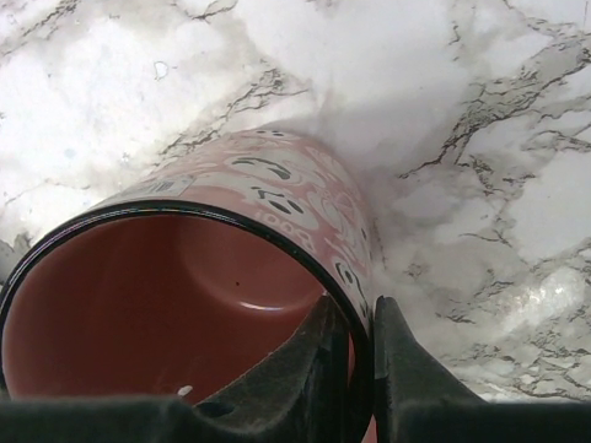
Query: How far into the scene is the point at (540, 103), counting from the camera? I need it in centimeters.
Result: About 19.8 centimeters.
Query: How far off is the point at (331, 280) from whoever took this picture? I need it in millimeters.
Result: Somewhere near 115 millimeters.
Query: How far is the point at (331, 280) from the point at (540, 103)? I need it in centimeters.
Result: Roughly 13.5 centimeters.
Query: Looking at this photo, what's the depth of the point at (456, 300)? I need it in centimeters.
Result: Estimated at 22.6 centimeters.
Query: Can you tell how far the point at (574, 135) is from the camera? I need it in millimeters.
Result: 197 millimeters or so.
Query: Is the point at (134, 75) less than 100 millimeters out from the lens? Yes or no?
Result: No.
